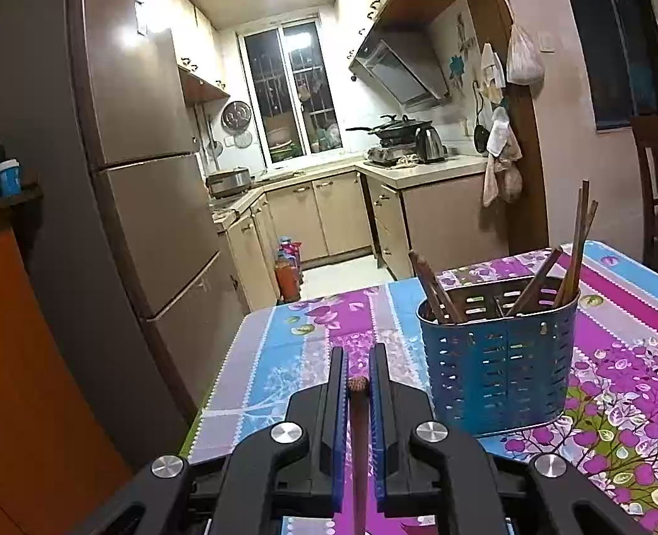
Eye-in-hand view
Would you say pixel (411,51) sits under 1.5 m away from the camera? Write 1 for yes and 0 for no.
0

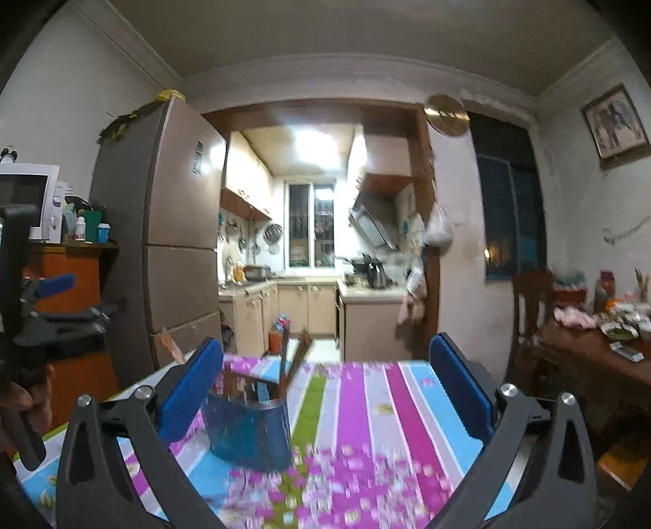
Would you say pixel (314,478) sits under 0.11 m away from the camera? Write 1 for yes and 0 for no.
0

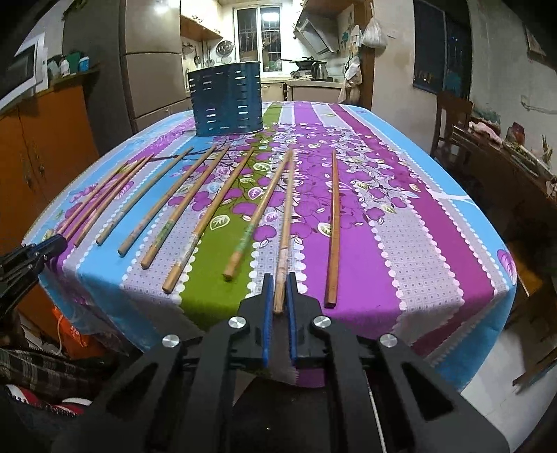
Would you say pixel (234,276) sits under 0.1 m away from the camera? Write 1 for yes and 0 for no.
0

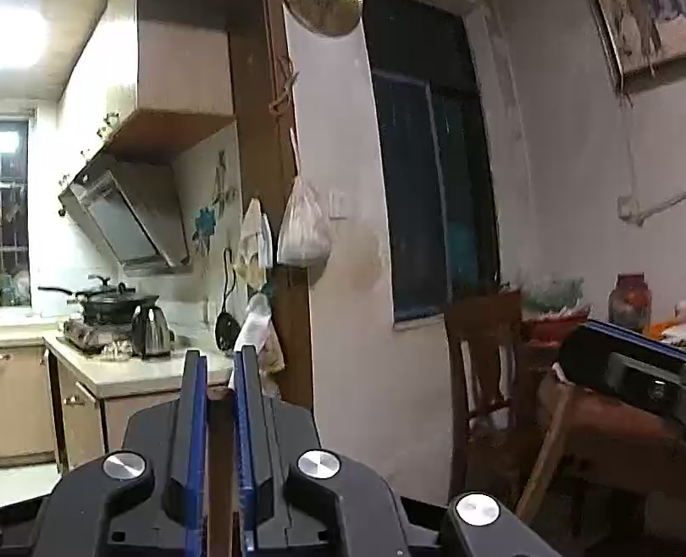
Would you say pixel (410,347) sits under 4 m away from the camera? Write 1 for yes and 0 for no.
1

